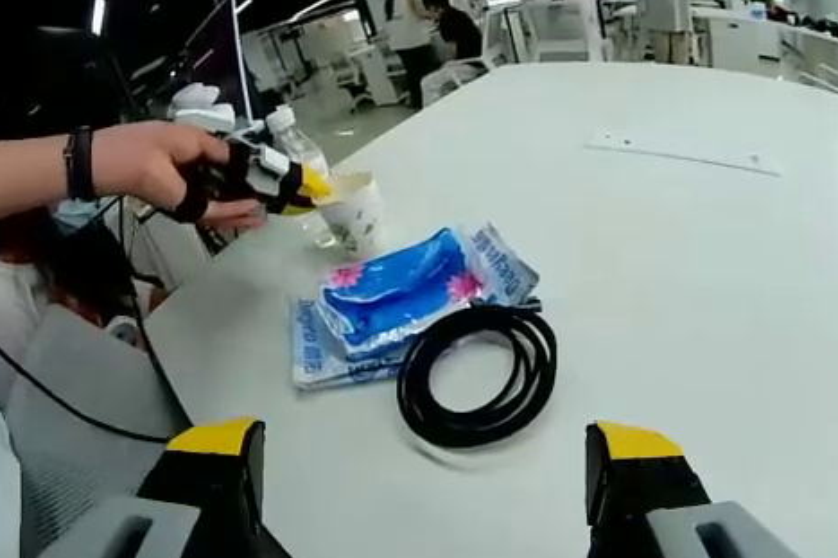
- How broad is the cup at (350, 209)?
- ~6.3 centimetres.
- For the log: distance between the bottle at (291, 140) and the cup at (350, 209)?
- ~11.3 centimetres.
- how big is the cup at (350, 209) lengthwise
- ~9.0 centimetres.
